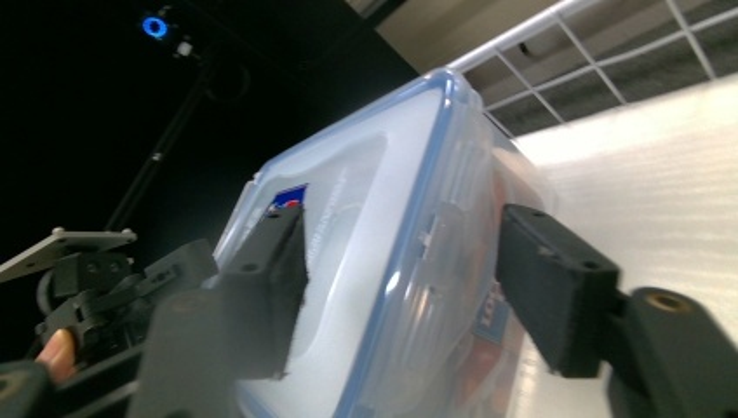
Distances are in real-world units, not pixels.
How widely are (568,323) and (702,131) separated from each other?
296 millimetres

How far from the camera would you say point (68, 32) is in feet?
3.78

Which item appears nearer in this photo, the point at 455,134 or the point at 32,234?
the point at 455,134

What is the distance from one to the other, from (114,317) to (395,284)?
196 millimetres

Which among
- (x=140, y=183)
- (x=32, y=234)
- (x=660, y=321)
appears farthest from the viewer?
(x=140, y=183)

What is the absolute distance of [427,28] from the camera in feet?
4.71

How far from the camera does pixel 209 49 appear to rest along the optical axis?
1376mm

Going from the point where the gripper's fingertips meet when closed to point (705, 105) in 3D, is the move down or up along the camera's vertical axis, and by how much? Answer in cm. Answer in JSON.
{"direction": "up", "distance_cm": 8.4}

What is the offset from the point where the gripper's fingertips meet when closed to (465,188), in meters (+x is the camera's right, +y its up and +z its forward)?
(0.021, 0.012, 0.002)

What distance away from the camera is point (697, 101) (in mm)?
287

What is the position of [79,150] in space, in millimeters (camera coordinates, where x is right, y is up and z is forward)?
(-849, 170, 1102)

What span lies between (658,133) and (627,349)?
310 mm

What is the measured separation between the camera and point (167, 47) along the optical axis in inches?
51.91

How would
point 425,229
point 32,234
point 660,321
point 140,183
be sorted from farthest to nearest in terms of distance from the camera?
point 140,183 > point 32,234 > point 425,229 > point 660,321

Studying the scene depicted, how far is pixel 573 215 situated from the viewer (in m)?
0.33

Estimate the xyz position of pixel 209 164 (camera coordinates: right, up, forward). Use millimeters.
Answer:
(-561, 156, 1336)

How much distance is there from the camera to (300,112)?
157.5 cm

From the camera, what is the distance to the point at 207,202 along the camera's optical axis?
129.9 cm

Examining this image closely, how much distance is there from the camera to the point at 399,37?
149.4cm

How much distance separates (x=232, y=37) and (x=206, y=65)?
140mm

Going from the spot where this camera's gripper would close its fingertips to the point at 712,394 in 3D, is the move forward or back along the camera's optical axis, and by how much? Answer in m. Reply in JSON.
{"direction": "back", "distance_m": 0.060}

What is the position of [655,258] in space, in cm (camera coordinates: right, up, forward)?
(20.6, -3.6, 27.0)

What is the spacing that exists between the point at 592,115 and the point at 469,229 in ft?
1.04

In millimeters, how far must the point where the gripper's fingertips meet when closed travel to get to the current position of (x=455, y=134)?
34

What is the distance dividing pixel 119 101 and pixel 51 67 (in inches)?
7.20

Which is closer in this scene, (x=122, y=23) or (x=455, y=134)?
(x=455, y=134)

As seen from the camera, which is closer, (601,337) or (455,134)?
(601,337)
